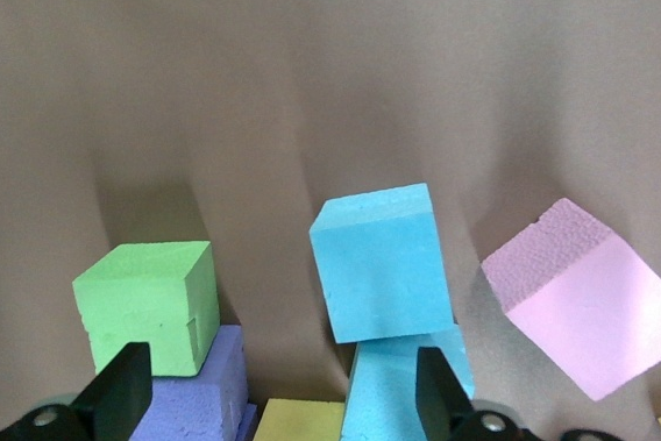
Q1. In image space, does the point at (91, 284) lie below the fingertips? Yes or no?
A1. No.

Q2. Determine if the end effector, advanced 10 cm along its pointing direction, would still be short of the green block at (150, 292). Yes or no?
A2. no

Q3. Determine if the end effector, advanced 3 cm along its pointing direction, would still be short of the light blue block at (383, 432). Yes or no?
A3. yes

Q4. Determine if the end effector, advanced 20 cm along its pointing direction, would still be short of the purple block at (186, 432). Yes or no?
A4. no

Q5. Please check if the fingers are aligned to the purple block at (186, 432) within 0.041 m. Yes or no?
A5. no

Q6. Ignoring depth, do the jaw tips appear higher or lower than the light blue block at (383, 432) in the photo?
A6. The jaw tips are higher in the photo.

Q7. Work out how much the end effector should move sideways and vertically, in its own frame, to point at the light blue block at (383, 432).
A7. Aligning the claw with the light blue block at (383, 432) in the gripper's frame takes 5 cm to the right and 7 cm down.

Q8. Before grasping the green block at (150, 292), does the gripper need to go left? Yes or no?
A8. yes

